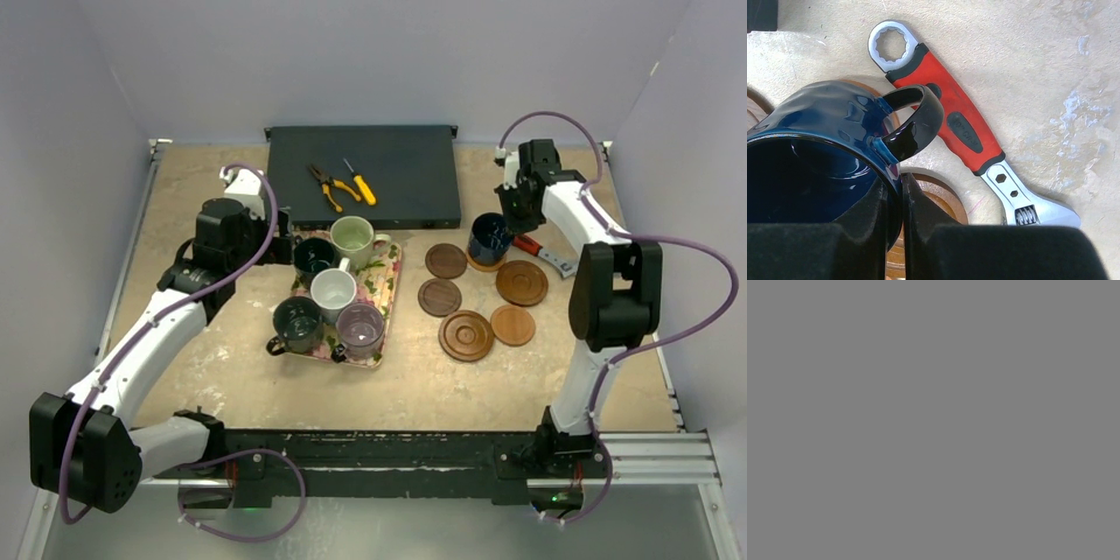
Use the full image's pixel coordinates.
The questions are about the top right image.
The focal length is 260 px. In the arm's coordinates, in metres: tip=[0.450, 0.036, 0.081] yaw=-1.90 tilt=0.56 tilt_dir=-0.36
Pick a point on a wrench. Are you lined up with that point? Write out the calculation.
Wrench: pixel (960, 129)
Spot straight below the gripper: (895, 141)
Offset right in the image ≈ 0.048 m
Offset up in the image ≈ 0.014 m
Image right, in the arm's axes = (cos(yaw), sin(yaw)) = (cos(-1.90), sin(-1.90)) = (-0.323, -0.946)
Image up, in the arm's axes = (-sin(yaw), cos(yaw)) = (0.946, -0.323)
Move = offset right × image right + offset up × image up = 0.048 × (-0.323, -0.946) + 0.014 × (0.946, -0.323) = (-0.002, -0.050) m
New position = tip + move = (0.450, 0.036) + (-0.002, -0.050) = (0.448, -0.014) m
Distance to move = √((-0.002)² + (-0.050)²) = 0.050 m
Lined up (within 0.02 m)? 0.050 ≥ 0.02, so no
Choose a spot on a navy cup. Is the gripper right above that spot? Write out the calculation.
Navy cup: pixel (806, 152)
Spot straight below the gripper: (895, 141)
Offset right in the image ≈ -0.058 m
Offset up in the image ≈ 0.006 m (measured in the arm's xy plane; from this camera angle, the point appears below the landing spot)
Image right, in the arm's axes = (cos(yaw), sin(yaw)) = (cos(-1.90), sin(-1.90)) = (-0.323, -0.946)
Image up, in the arm's axes = (-sin(yaw), cos(yaw)) = (0.946, -0.323)
Move = offset right × image right + offset up × image up = -0.058 × (-0.323, -0.946) + 0.006 × (0.946, -0.323) = (0.024, 0.053) m
New position = tip + move = (0.450, 0.036) + (0.024, 0.053) = (0.474, 0.089) m
Distance to move = √(0.024² + 0.053²) = 0.058 m
Lined up (within 0.02 m)? 0.058 ≥ 0.02, so no
